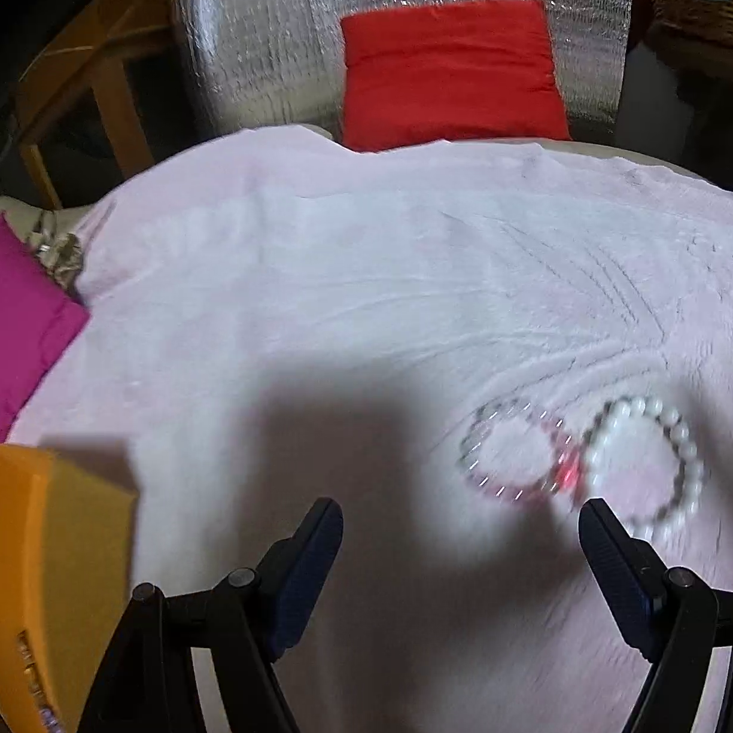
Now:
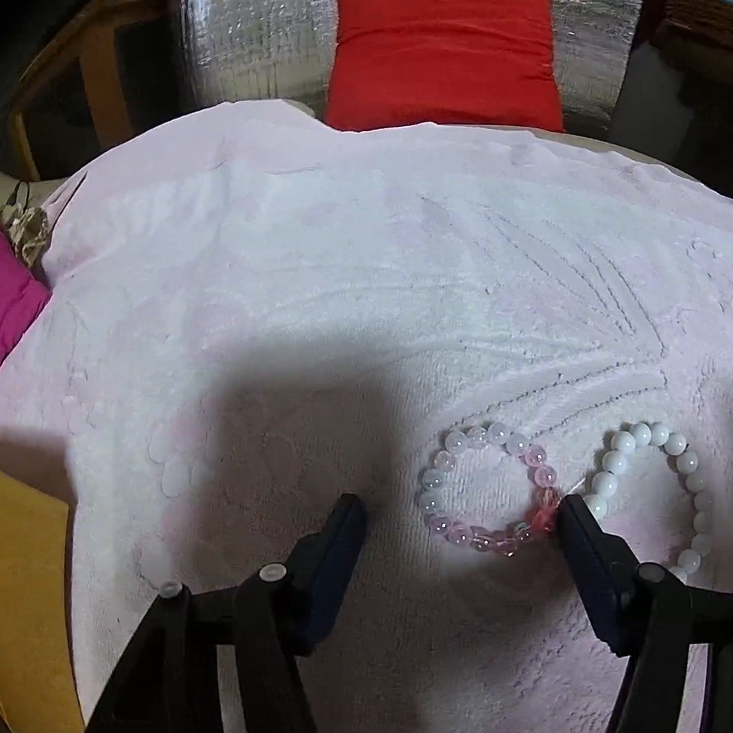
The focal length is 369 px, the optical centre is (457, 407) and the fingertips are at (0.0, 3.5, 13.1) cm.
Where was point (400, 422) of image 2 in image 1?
[443, 403]
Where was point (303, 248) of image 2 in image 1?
[342, 265]
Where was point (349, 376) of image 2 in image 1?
[396, 370]
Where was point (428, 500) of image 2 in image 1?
[470, 462]
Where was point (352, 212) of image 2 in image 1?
[382, 231]
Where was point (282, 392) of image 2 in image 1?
[339, 387]
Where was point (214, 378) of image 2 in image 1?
[276, 379]
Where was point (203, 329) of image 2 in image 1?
[260, 338]
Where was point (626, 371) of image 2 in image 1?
[630, 355]
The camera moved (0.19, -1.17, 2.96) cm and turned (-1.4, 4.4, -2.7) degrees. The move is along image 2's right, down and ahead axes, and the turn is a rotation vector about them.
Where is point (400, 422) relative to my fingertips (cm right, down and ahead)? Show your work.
In image 1: (443, 403)
Lens distortion: small
Corrected for the turn = (443, 403) rotated by (1.4, -4.4, 2.7) degrees = (415, 393)
Disparity in y = 393 - 422 = -29 px
Pixels from centre = 393 - 407 = -14 px
Depth = (focal length * move down - pixels from centre * move ahead) / disparity = (369 * (-1.17) - (-14) * 2.96) / (-29) = (-431.73 - (-41.44)) / (-29) = -390.29 / (-29) = 13.5 cm
Right of the camera = (x - centre x) * depth / focal length = (400 - 457) * 13.5 / 369 = -2.1 cm
Down from the camera = (y - centre y) * depth / focal length = (422 - 407) * 13.5 / 369 = 0.5 cm
From the fingertips = (right, down, depth) - fingertips = (-2.1, 0.5, 13.5) - (0.0, 3.5, 13.1) = (-2.1, -3.0, 0.4) cm
Between the fingers? no
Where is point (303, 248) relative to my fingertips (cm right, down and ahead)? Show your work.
In image 1: (342, 265)
Lens distortion: too large to triangulate
Estimated depth ≈ 19.9 cm
Right of the camera ≈ -9.6 cm
Down from the camera ≈ -9.9 cm
From the fingertips = (right, down, depth) - fingertips = (-9.6, -9.9, 19.9) - (0.0, 3.5, 13.1) = (-9.6, -13.4, 6.8) cm
Between the fingers? no
